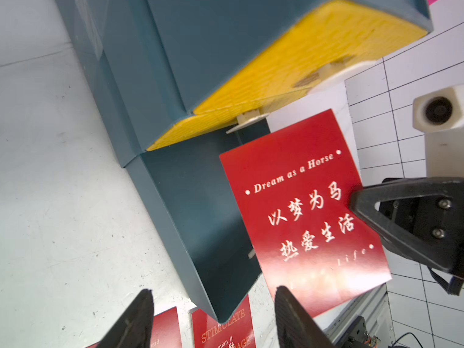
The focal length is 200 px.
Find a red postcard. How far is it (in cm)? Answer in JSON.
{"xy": [294, 177], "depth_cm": 15.5}
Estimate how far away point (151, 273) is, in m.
0.23
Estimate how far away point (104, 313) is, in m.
0.20
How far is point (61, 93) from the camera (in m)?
0.20
